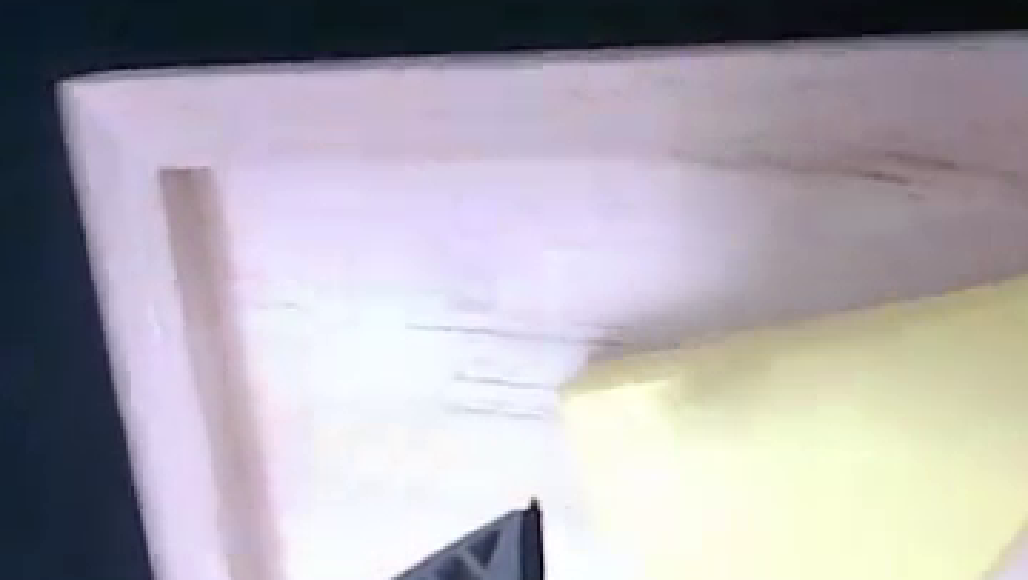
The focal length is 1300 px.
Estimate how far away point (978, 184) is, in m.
0.128
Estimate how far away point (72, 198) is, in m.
0.159
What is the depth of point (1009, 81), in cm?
12.5
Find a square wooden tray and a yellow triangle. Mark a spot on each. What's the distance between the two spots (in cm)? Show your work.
Square wooden tray: at (118, 341), depth ≈ 16.3 cm
Yellow triangle: at (860, 515), depth ≈ 13.8 cm
Offset in the image plane ≈ 9.0 cm
Depth offset = 16.3 - 13.8 = 2.5 cm
Total distance = √(offset in the image plane² + depth offset²) = √(9.0² + 2.5²) = 9.3 cm
